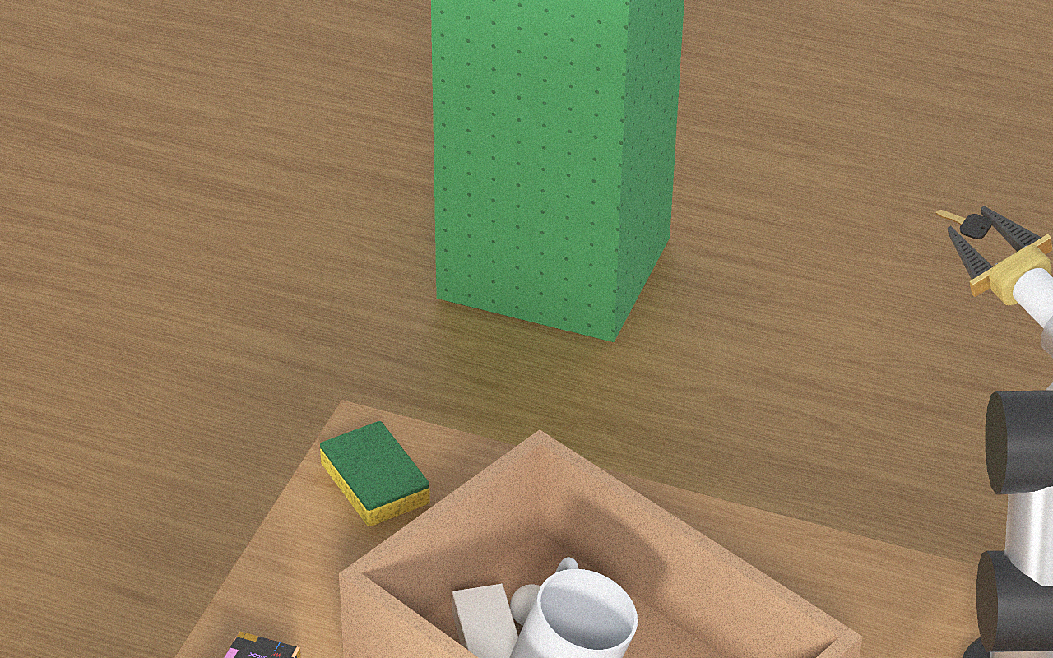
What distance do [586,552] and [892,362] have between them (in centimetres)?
144.2

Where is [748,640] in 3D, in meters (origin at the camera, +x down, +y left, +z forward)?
(0.281, -0.200, 2.177)

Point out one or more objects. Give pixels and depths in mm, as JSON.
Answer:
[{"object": "mug", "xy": [577, 617], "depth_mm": 2175}]

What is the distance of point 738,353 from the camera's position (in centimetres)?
365.2

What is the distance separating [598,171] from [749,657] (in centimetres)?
138.8

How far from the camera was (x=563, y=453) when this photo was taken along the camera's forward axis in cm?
225.1

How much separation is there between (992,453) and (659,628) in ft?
1.204

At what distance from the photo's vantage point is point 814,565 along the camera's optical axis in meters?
2.311

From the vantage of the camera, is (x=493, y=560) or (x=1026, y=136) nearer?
(x=493, y=560)

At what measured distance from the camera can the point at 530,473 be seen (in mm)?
2273

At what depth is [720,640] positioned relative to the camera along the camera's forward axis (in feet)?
7.245

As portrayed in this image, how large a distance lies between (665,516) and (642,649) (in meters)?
0.131

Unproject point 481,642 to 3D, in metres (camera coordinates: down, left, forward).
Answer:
(0.284, 0.041, 2.184)

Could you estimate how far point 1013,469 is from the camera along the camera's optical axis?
2.021 m

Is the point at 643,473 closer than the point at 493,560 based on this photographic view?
No

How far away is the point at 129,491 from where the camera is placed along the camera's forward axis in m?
3.411

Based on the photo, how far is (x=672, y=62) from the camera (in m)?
3.594

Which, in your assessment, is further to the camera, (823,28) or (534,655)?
(823,28)
